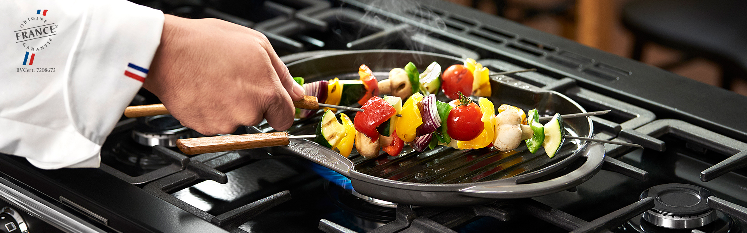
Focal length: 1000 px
the zucchini slice at (535, 131) or the wooden skewer handle at (162, 109) larger	The wooden skewer handle
Euclidean distance the zucchini slice at (535, 131) to the yellow bell pepper piece at (488, 129)	1.7 in
longest extent of the yellow bell pepper piece at (488, 129)	1.7 in
